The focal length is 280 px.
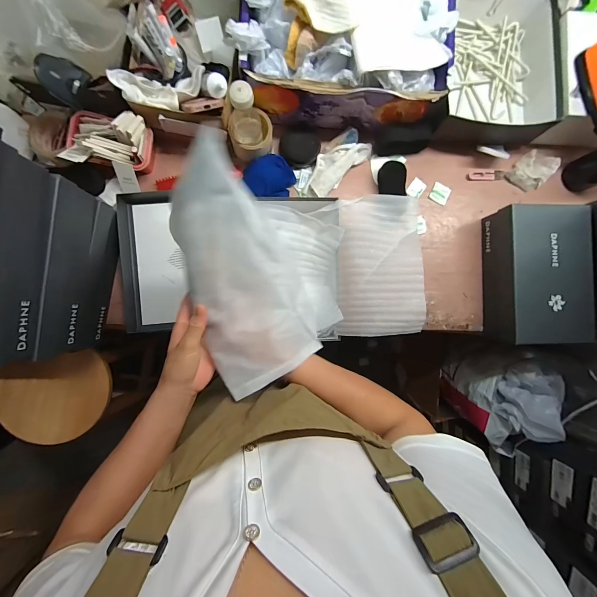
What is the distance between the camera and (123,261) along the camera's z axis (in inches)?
23.85

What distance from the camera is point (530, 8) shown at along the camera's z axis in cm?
62.8

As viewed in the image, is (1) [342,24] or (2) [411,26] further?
(2) [411,26]

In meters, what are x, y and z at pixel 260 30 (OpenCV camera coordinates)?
(-0.067, -0.476, 0.493)

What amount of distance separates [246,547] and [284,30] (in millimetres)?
705

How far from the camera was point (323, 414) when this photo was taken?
0.306 metres

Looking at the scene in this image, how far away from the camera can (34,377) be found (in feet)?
2.265

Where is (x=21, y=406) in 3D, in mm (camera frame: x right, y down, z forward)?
(-684, 267, 684)

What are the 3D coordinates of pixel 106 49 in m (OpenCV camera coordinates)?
(-0.347, -0.450, 0.501)

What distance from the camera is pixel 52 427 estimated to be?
68.6 centimetres

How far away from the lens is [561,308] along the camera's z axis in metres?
0.578

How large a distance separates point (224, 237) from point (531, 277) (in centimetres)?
61.6

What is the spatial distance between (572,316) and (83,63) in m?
1.064

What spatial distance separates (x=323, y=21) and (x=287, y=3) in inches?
2.49

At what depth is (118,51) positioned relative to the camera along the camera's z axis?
518 mm

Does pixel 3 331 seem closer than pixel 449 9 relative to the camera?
Yes

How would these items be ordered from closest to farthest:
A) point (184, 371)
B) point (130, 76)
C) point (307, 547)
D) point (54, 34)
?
point (307, 547), point (184, 371), point (54, 34), point (130, 76)

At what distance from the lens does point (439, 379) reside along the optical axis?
97.5cm

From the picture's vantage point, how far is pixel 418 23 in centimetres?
53.1

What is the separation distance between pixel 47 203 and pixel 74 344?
0.253m

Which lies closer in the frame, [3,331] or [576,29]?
[3,331]

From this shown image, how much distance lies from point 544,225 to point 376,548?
688mm

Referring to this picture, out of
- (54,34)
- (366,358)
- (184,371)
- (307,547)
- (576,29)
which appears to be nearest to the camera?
(307,547)
